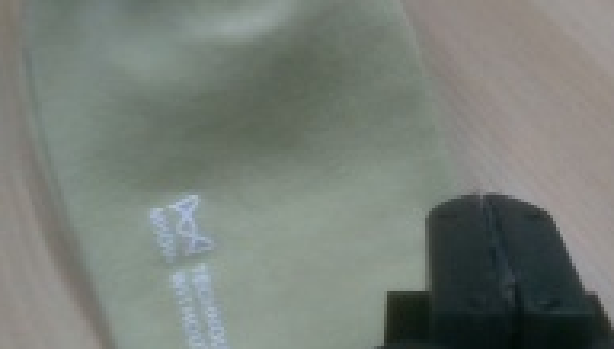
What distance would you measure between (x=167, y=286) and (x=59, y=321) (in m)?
0.03

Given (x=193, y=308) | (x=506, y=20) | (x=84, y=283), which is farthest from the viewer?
(x=506, y=20)

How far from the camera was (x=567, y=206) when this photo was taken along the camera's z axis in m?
0.16

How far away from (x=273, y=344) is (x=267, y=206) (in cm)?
3.5

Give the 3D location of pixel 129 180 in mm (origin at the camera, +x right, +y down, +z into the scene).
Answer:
(-39, 2, 163)

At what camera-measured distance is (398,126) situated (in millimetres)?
165

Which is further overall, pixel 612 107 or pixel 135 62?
pixel 612 107

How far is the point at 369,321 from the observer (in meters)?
0.14

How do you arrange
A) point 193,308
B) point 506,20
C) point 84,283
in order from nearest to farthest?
point 193,308, point 84,283, point 506,20

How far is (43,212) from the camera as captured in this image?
0.18 m

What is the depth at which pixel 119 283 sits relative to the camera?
0.16 meters

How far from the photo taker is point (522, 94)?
186mm

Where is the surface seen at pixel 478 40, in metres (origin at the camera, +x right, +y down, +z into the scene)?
(0.051, -0.040, 0.201)

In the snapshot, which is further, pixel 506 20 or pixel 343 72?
pixel 506 20

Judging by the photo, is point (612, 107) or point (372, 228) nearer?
point (372, 228)

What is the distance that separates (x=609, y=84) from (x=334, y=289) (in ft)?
0.33

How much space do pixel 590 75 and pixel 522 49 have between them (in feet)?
0.07

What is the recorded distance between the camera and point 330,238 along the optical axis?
0.15 metres

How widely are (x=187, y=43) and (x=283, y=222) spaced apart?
0.04m

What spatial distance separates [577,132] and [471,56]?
40mm

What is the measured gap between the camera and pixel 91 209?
16.4 centimetres

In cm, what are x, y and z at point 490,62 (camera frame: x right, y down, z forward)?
(5.3, -3.2, 19.5)

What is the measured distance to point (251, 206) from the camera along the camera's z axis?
16.4 centimetres
